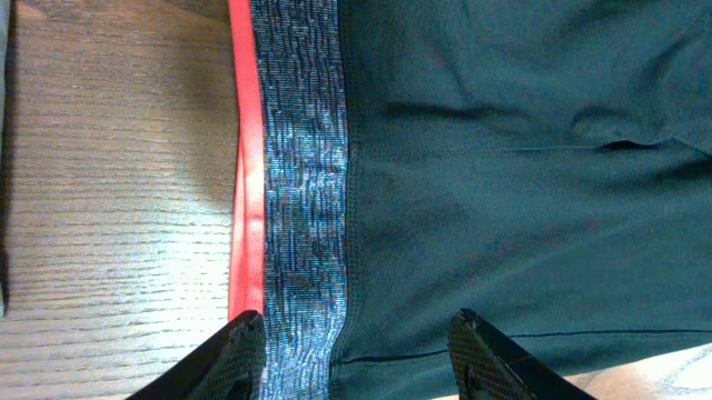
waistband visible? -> yes
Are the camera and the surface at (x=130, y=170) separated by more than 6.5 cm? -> yes
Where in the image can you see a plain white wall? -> not in frame
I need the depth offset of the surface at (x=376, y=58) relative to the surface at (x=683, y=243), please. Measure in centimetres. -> about -8.3 cm
